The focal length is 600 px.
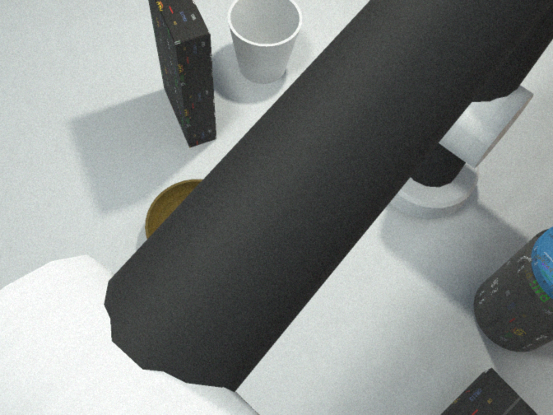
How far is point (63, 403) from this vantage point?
0.608 ft

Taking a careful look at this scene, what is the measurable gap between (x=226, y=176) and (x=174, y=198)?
436 millimetres

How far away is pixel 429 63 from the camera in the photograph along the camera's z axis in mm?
238

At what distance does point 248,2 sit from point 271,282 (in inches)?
22.24

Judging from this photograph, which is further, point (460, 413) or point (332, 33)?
point (332, 33)

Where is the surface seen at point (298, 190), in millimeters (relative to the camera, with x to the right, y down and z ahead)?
(8, -6, 218)

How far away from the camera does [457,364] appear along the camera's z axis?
60.4 cm

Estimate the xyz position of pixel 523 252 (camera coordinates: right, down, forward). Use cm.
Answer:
(21.5, 3.9, 52.5)

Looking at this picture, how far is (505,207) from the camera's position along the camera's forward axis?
68.7 centimetres

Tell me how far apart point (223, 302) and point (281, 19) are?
0.581m

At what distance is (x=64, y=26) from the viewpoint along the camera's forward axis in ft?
2.524

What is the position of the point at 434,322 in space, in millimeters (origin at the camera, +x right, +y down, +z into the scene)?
(163, 119, 622)

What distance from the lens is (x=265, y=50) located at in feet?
2.213

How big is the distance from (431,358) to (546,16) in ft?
1.100

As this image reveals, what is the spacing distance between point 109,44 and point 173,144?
6.83 inches

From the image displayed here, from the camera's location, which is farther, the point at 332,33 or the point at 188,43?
the point at 332,33

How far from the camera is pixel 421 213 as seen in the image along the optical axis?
66.1 centimetres

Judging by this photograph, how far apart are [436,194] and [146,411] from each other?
1.688 feet

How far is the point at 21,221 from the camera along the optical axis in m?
0.645

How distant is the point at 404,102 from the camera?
0.234m
